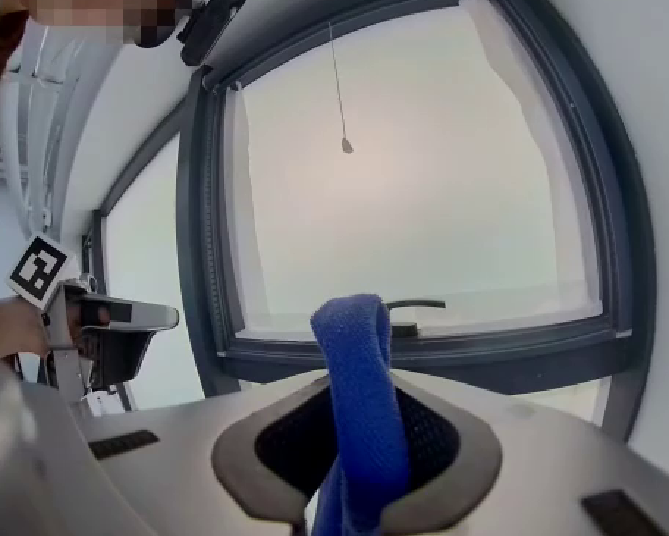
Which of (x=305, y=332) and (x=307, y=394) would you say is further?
(x=305, y=332)

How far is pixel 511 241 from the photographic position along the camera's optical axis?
0.298 metres

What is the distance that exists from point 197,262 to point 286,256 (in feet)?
0.775

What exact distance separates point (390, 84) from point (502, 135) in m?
0.249

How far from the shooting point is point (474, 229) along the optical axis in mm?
325

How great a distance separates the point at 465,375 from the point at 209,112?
0.880 m

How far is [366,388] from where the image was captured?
0.077 m

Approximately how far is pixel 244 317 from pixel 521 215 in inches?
26.09

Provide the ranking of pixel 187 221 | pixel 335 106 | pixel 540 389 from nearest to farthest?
pixel 540 389
pixel 335 106
pixel 187 221

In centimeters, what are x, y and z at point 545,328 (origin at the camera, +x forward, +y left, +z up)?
(24.2, -31.7, -9.4)

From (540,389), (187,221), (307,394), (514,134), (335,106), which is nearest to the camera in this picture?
(307,394)

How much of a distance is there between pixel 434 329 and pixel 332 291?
0.714 feet

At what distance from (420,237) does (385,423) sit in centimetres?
34.8

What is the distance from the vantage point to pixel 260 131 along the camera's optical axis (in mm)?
535

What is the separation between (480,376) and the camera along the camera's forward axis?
272 millimetres

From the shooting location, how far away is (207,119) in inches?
20.85

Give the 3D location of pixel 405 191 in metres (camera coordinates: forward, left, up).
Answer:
(0.376, -0.129, 0.141)

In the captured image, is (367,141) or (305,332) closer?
(367,141)

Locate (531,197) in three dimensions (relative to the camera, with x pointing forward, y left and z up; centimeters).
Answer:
(27.4, -32.7, 12.0)

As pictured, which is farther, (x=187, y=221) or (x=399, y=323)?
(x=187, y=221)

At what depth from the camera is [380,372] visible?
7.9 cm

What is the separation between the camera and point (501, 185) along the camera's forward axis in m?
0.298

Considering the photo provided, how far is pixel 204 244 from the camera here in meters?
0.524
